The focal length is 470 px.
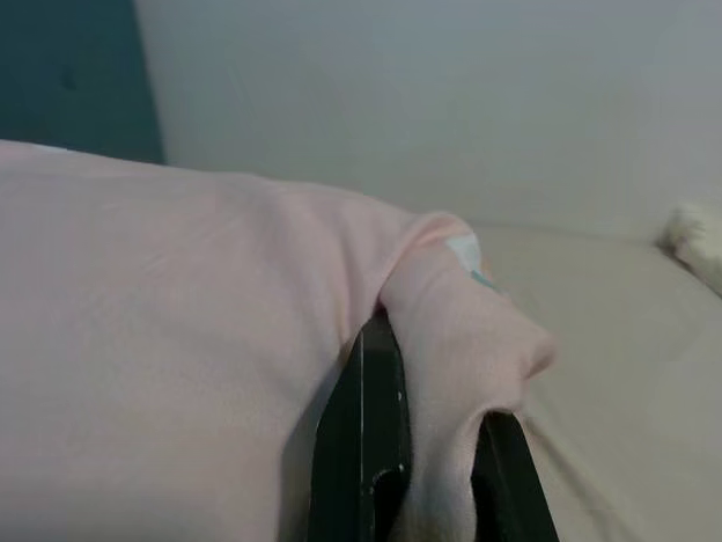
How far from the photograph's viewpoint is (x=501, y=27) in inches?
31.77

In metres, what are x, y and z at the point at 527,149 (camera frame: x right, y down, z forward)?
(0.319, -0.233, 0.901)

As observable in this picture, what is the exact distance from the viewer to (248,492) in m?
0.072

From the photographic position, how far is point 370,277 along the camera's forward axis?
0.108 m

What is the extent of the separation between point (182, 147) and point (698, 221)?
1047mm

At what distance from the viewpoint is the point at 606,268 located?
0.877 metres

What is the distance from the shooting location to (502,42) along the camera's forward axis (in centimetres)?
81.6

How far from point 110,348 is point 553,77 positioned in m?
0.925

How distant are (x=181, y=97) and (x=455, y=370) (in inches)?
36.40

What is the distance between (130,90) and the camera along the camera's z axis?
76.7 centimetres

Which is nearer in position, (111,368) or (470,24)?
(111,368)

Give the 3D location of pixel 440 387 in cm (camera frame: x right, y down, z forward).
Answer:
(1.2, 1.8, 7.4)

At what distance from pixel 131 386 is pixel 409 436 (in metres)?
0.045

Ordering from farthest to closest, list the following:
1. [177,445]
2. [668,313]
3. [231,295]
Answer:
[668,313], [231,295], [177,445]

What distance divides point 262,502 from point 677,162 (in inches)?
42.33

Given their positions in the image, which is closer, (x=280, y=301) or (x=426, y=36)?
(x=280, y=301)

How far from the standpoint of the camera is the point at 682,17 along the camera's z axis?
0.804 m

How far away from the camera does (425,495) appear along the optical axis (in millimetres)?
63

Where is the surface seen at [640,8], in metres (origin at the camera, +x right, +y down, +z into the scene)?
(0.481, -0.451, 0.798)

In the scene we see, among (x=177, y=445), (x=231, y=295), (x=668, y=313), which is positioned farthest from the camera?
(x=668, y=313)

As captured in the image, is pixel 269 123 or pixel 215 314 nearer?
pixel 215 314

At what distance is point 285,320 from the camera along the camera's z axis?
3.82 inches

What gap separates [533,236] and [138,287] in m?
0.942
